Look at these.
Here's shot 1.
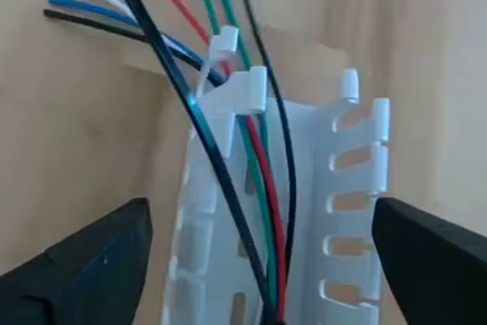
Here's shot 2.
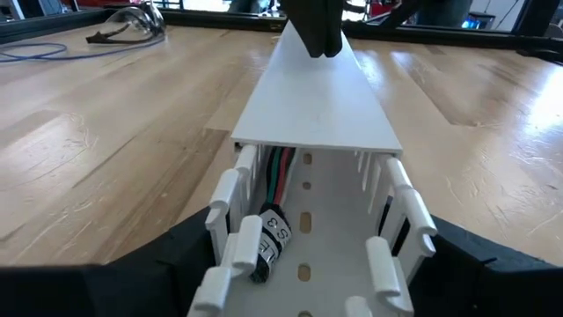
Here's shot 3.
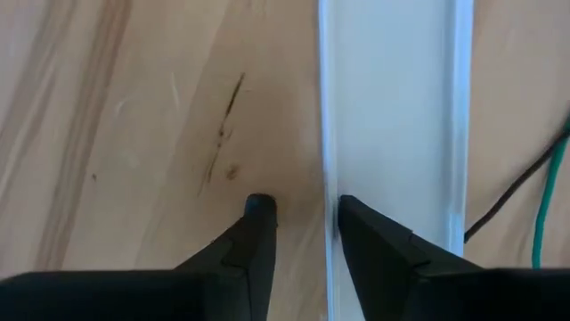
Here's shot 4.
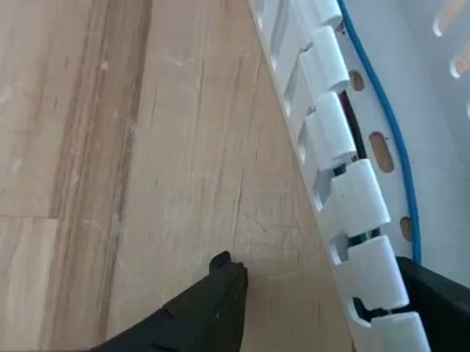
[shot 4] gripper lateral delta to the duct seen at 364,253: Right 0.6 cm
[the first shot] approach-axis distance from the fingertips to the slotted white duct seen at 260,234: 2.3 cm
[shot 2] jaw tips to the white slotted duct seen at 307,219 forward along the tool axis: 1.2 cm
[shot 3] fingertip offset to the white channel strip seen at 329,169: Right 0.5 cm / up 1.9 cm / back 0.7 cm
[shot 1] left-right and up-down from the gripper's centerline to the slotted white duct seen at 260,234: Left 0.1 cm / down 1.8 cm
